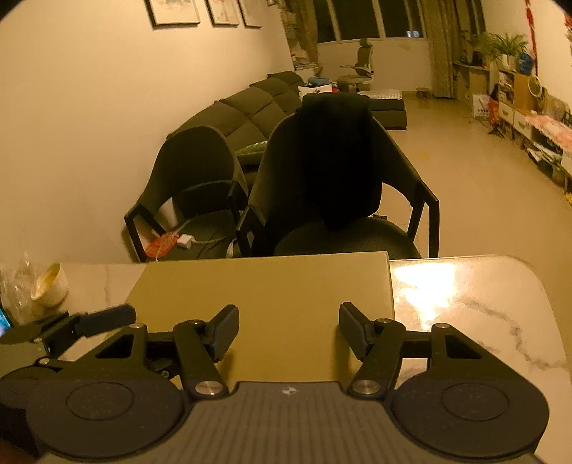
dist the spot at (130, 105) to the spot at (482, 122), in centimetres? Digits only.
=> 372.0
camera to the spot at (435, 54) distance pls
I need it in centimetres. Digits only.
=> 301.4
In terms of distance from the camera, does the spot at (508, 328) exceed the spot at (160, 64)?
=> Nope
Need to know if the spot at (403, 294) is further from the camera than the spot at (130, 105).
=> Nope
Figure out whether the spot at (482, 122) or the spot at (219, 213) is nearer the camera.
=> spot at (219, 213)
